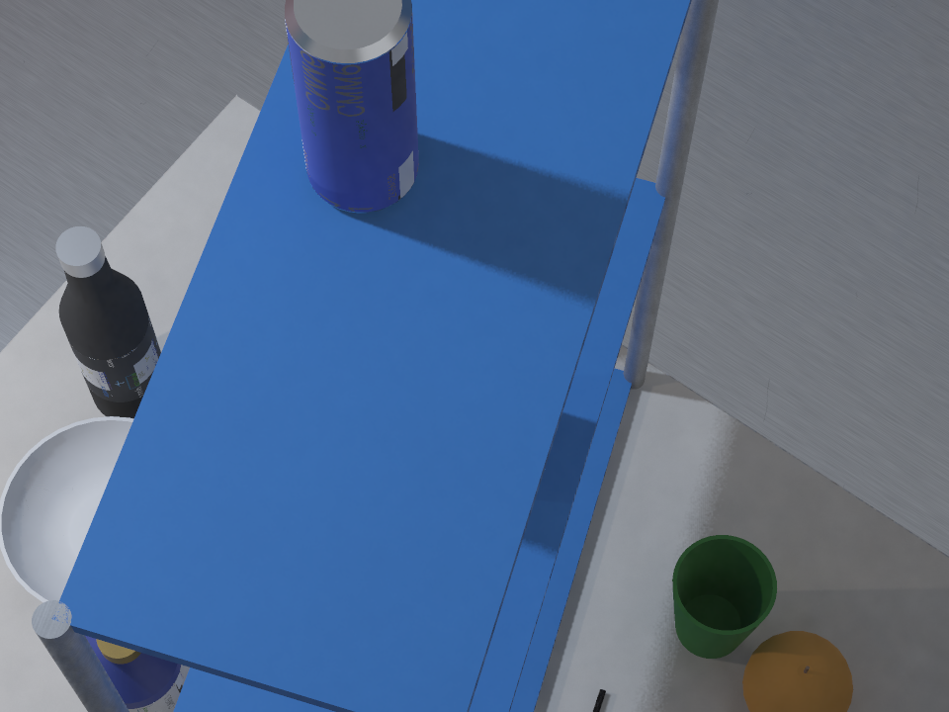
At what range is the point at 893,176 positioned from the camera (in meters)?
2.493

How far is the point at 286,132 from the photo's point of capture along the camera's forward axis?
95.8cm

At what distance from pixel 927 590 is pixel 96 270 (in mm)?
644

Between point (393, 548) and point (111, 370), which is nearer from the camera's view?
point (393, 548)

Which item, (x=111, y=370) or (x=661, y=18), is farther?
(x=111, y=370)

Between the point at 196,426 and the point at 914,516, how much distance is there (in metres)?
1.553

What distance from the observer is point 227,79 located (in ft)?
8.366

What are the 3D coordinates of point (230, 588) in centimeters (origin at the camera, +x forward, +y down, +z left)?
(86.2, 10.0, 10.5)

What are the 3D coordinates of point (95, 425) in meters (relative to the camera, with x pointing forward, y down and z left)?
(1.494, 0.052, 0.282)

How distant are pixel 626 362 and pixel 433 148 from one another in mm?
586

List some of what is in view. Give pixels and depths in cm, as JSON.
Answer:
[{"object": "cup", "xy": [721, 594], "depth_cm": 146.8}]

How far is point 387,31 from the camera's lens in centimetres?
82.2

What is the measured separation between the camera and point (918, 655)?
57.35 inches

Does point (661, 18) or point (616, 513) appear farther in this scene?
point (616, 513)

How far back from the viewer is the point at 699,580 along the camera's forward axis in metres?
1.447

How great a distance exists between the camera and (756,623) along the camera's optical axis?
4.489 ft

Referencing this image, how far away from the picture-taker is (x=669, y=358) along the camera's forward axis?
238.8 centimetres

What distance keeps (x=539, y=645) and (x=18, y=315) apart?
1158 mm
